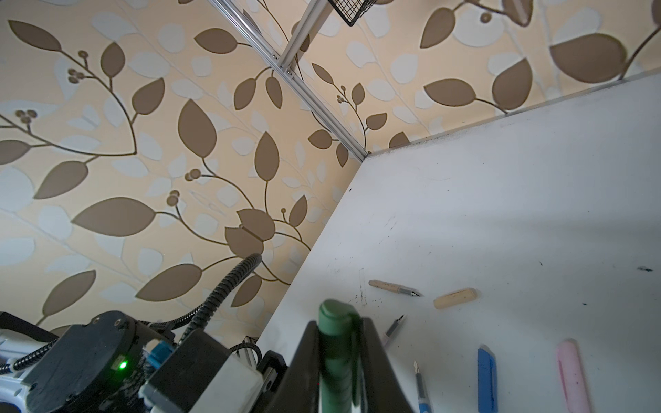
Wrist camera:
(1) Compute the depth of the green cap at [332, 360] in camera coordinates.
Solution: Relative to the camera, the green cap at [332, 360] sits at a depth of 0.080 metres.
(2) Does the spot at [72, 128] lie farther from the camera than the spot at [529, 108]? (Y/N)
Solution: Y.
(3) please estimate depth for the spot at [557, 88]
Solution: Along the camera's viewing axis, the spot at [557, 88] is 0.421 metres out.
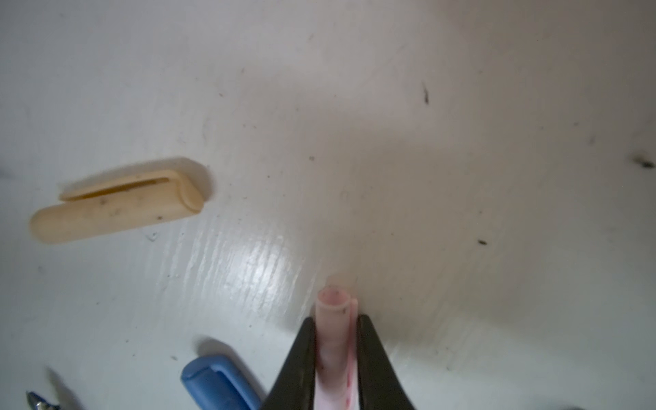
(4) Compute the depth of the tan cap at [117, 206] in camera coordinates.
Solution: Relative to the camera, the tan cap at [117, 206] sits at a depth of 0.077 metres.
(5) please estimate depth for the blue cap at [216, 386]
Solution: Along the camera's viewing axis, the blue cap at [216, 386] is 0.094 metres out.
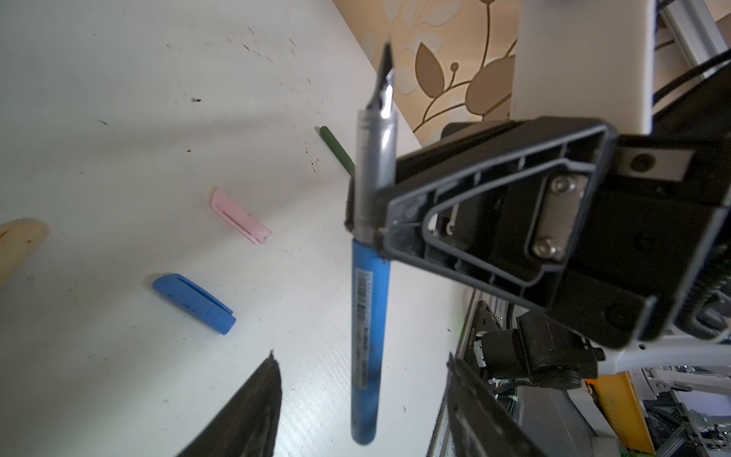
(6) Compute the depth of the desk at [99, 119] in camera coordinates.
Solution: Relative to the camera, the desk at [99, 119] sits at a depth of 0.192 metres.
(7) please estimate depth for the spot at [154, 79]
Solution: Along the camera's viewing axis, the spot at [154, 79] is 0.231 metres out.
